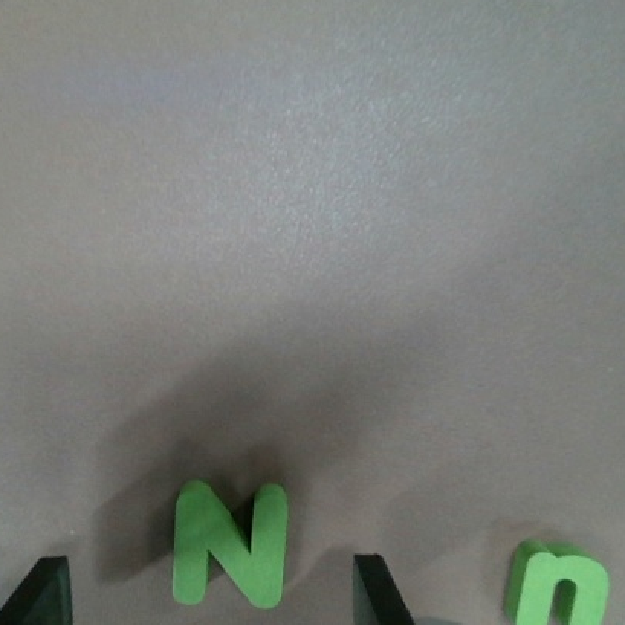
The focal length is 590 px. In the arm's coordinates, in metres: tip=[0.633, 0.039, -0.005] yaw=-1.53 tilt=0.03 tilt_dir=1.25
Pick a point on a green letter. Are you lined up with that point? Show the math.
Green letter: at (208, 532)
Spot straight below the gripper: (212, 573)
Gap right in the image ≈ 0.000 m
Gap up in the image ≈ 0.015 m
Image right, in the arm's axes = (cos(yaw), sin(yaw)) = (cos(-1.53), sin(-1.53)) = (0.041, -0.999)
Image up, in the arm's axes = (-sin(yaw), cos(yaw)) = (0.999, 0.041)
Move = gap right × image right + gap up × image up = 0.000 × (0.041, -0.999) + 0.015 × (0.999, 0.041) = (0.015, 0.001) m
New position = tip + move = (0.633, 0.039) + (0.015, 0.001) = (0.648, 0.040) m
Length of the move = √(0.015² + 0.001²) = 0.015 m
Lined up (within 0.02 m)? 0.015 < 0.02, so yes
